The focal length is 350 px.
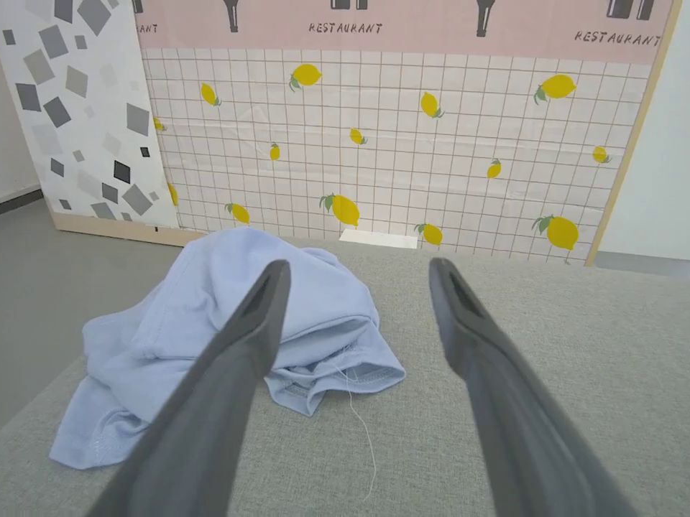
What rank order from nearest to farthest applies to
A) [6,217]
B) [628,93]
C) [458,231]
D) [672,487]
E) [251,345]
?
[251,345], [672,487], [628,93], [458,231], [6,217]

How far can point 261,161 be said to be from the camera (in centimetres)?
101.4

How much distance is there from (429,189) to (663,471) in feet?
2.627

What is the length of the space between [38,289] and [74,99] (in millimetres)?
593

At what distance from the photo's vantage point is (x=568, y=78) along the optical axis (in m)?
0.756

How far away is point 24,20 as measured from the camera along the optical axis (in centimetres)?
93.8

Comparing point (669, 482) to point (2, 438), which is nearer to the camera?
point (669, 482)

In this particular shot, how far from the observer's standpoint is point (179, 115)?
0.995 meters

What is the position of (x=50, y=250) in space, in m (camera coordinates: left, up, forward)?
(1.074, 0.030, 1.251)

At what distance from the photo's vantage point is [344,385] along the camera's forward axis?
275 millimetres

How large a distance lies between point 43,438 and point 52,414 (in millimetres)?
26

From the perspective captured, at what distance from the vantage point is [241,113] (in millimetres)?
953

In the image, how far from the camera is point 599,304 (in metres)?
0.375

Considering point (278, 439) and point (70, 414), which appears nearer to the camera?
point (278, 439)

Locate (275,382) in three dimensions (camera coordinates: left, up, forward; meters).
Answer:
(0.055, -0.098, 0.282)

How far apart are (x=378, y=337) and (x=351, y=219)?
29.91 inches

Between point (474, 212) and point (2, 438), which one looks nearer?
point (2, 438)

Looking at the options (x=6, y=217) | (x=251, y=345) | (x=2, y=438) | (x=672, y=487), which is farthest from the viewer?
(x=6, y=217)

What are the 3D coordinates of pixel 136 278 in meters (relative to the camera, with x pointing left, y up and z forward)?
(0.657, -0.064, 1.099)

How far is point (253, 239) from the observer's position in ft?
1.103

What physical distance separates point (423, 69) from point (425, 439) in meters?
0.816

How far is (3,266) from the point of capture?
1.163m

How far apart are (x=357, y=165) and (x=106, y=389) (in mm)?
796
